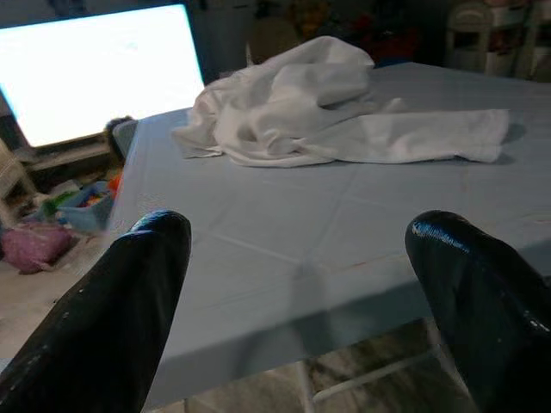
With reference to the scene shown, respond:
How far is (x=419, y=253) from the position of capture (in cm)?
9.8

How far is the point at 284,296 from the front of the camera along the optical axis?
229 mm

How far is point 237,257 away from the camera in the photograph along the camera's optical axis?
0.28m

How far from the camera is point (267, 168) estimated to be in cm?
43.3

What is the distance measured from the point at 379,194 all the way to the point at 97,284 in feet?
1.01

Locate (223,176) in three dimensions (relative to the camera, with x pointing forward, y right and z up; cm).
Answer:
(43.3, -6.6, 3.7)

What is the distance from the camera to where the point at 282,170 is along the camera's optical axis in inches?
16.57

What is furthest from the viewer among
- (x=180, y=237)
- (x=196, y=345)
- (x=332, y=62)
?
(x=332, y=62)

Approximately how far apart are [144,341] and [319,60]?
485 mm

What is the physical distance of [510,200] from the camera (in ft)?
1.01

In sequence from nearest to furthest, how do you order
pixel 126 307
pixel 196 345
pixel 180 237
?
pixel 126 307 < pixel 180 237 < pixel 196 345

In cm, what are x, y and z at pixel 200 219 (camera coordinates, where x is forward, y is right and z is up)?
(34.1, -7.4, -1.2)

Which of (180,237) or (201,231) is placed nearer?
(180,237)

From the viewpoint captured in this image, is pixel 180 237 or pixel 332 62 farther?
pixel 332 62

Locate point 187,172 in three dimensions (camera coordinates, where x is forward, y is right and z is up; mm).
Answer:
(467, -119, 46)

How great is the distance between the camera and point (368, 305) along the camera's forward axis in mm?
226

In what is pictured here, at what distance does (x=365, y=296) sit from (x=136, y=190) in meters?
0.32

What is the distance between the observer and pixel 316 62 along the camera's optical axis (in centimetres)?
48.6

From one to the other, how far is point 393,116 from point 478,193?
154 millimetres

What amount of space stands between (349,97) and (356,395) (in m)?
0.80

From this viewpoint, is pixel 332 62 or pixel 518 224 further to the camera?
pixel 332 62

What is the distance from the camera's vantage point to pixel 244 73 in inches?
21.74

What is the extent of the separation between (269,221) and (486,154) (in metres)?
0.25
